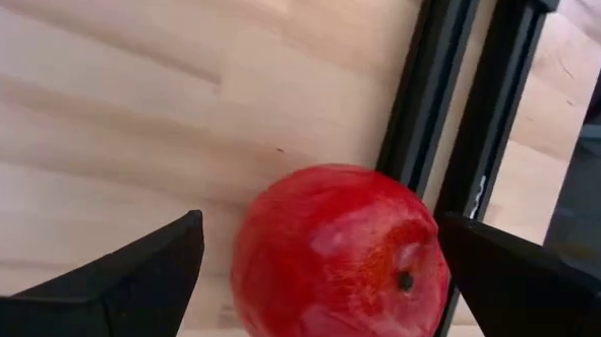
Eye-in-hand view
(1) Of the two, the surface at (336, 73) and the surface at (155, 267), which is closest to the camera?
Solution: The surface at (155, 267).
(2) How far does the surface at (433, 192) lie from the point of view of this shot?
Solution: Roughly 20.0 cm.
(3) What's the camera's distance to the surface at (312, 106)?
Solution: Roughly 15.9 cm.
(4) Tell me whether the surface at (103, 108) is closer to the camera than the surface at (324, 244).
Solution: No.
(5) What's the depth of the surface at (361, 97) in this frame?
Solution: Roughly 17.0 cm.
(6) Quick check: how far is the surface at (433, 192) from the surface at (312, 106)?
Solution: Roughly 9.6 cm.
